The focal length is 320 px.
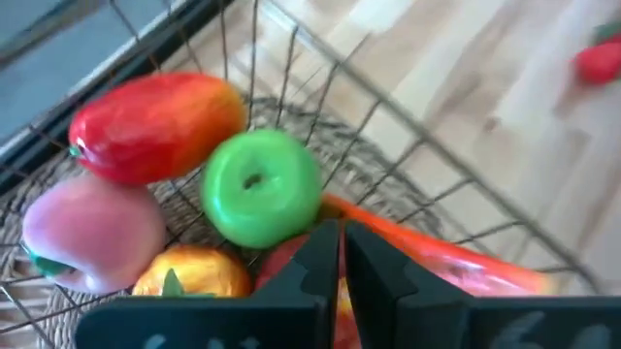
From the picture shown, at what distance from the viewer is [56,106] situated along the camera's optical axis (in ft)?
0.87

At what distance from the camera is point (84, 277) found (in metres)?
0.18

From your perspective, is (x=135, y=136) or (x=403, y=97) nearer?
(x=135, y=136)

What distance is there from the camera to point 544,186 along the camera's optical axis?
28.2 centimetres

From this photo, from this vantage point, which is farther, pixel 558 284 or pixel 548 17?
pixel 548 17

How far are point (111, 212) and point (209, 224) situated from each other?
0.260ft

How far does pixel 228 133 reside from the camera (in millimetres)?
208

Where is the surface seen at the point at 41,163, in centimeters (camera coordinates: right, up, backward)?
(-22.5, 1.2, -25.7)

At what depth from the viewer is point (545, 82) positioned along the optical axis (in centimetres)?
31.1

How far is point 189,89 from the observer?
0.19 meters

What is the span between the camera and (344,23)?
0.32 m

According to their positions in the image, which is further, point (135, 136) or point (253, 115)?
point (253, 115)

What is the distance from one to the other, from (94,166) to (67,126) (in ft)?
0.41

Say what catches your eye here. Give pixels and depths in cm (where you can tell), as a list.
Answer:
- green apple [260,187]: 18.3 cm
- orange tomato [194,274]: 17.8 cm
- red apple [282,260]

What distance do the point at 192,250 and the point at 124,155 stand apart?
0.220 feet

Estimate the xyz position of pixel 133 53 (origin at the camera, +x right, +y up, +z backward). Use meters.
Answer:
(-0.164, 0.113, -0.284)

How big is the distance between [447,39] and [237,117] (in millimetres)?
238

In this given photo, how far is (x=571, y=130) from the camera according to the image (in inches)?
11.75
